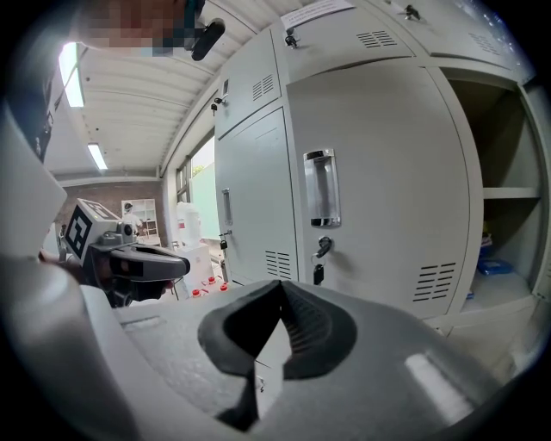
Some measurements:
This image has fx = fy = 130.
[request] Give the pixel coordinates of any locker doors.
[reply] x=379, y=181
[request] Distance from camera: which is greater, the point at x=333, y=197 or the point at x=225, y=243?
[reply] point at x=225, y=243
[request] What depth does the camera see the point at x=239, y=278 at? Answer in inches.
[reply] 15.3
